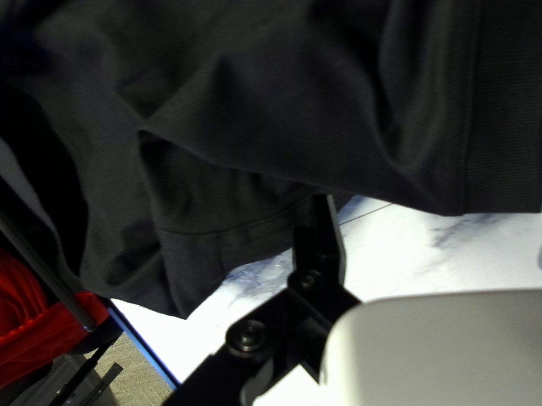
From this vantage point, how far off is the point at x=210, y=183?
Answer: The point at x=210, y=183 sits about 19.4 centimeters away.
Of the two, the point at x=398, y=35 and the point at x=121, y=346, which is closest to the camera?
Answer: the point at x=398, y=35
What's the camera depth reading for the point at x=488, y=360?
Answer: Somewhere near 6.4 centimeters.
